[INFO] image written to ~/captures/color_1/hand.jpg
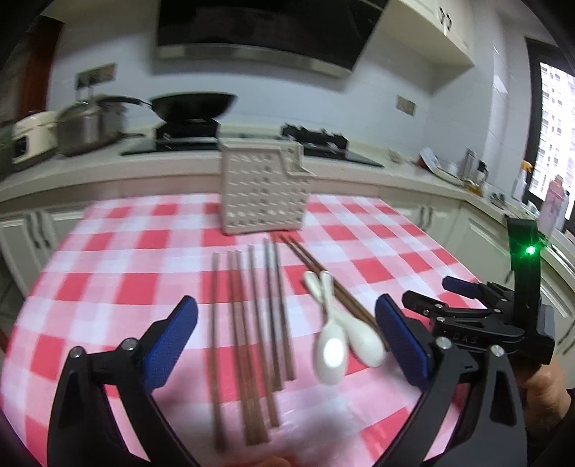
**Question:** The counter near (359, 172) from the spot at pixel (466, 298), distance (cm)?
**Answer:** 42 centimeters.

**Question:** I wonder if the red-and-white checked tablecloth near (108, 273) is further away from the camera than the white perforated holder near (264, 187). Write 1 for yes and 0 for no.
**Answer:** 0

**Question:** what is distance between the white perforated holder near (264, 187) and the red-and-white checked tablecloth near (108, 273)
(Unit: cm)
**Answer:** 27 centimeters.

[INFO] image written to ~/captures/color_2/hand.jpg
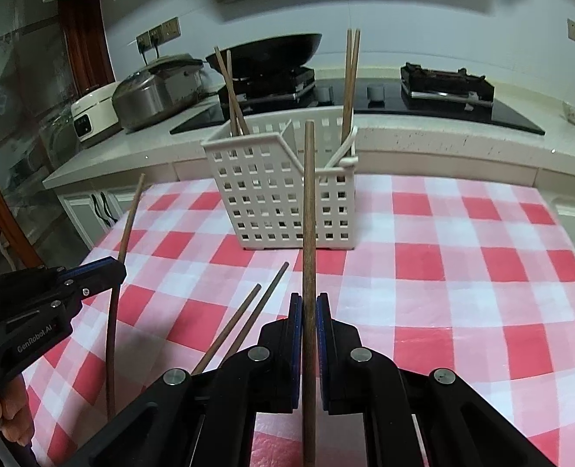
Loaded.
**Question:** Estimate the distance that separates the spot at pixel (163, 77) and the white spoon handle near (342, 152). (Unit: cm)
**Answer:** 75 centimeters.

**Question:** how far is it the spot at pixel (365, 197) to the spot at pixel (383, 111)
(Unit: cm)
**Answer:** 17 centimeters.

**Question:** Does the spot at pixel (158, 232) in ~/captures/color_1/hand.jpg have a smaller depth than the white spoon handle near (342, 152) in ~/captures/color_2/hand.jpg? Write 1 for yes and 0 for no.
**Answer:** 0

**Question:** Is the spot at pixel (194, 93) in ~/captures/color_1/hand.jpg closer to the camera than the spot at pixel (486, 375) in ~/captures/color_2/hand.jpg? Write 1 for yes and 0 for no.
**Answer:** 0

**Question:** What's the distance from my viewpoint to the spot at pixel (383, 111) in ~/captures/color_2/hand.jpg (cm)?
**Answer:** 41 centimeters.

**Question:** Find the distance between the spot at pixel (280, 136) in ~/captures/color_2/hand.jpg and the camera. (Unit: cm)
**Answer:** 23 centimeters.

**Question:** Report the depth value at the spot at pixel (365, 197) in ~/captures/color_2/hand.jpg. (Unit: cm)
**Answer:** 39 centimeters.

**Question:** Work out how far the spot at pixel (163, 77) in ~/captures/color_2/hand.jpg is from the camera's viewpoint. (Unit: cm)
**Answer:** 67 centimeters.

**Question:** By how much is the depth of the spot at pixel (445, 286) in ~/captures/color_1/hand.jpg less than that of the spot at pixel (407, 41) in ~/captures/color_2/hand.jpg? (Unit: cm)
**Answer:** 43 centimeters.

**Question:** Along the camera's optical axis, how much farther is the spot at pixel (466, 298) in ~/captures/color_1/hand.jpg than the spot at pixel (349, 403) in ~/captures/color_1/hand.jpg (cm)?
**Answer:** 13 centimeters.

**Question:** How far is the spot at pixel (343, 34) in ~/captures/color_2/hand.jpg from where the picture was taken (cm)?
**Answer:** 72 centimeters.

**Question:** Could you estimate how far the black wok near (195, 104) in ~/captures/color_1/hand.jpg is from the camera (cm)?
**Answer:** 52 centimeters.

